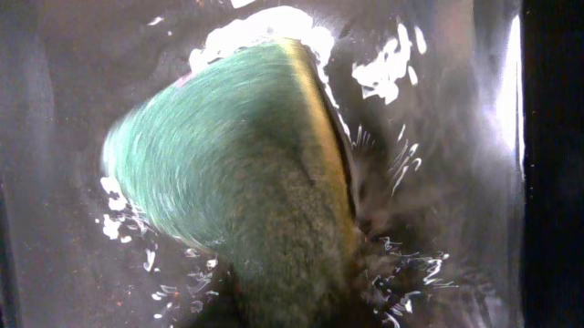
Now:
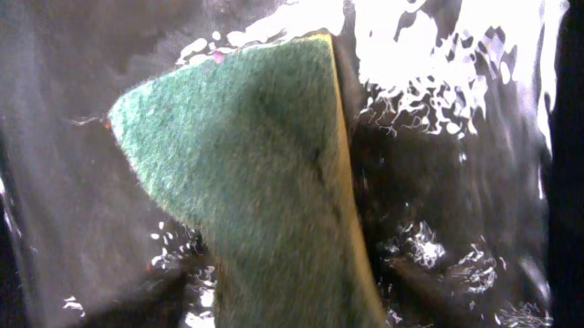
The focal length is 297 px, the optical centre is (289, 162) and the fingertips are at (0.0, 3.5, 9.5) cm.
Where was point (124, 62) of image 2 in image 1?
[123, 91]
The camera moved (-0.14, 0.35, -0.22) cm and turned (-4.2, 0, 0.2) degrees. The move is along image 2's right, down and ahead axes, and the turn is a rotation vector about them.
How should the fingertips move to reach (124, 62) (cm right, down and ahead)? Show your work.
Same point in image 1: (123, 91)
Lens distortion: small
Corrected for the turn = (123, 91) rotated by (4.2, 0, -0.2) degrees = (119, 68)
Shift in y = 68 - 62 = 6 px, too small to triangulate
Depth by eye: about 9.4 cm
Right of the camera = (x - centre x) * depth / focal length = (124 - 289) * 9.4 / 297 = -5.2 cm
Down from the camera = (y - centre y) * depth / focal length = (62 - 162) * 9.4 / 297 = -3.2 cm
Offset = (right, down, depth) - fingertips = (-5.2, -3.2, 9.4) - (0.0, 3.5, 9.5) = (-5.2, -6.7, -0.1) cm
If I closed now, would that point be between the fingertips? no
